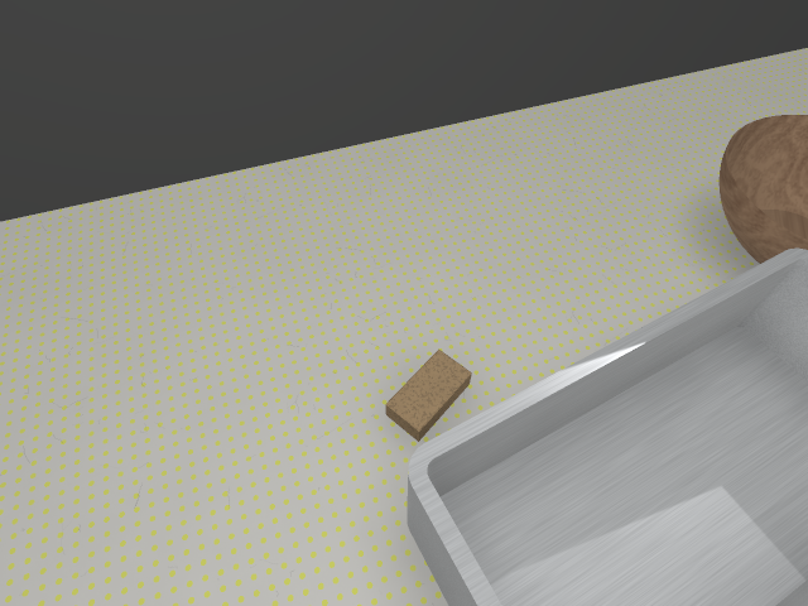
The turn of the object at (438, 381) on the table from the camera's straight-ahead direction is 41 degrees.
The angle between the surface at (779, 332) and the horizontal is 90 degrees.
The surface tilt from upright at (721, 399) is 90 degrees.
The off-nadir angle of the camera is 36 degrees.
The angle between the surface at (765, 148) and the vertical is 27 degrees.
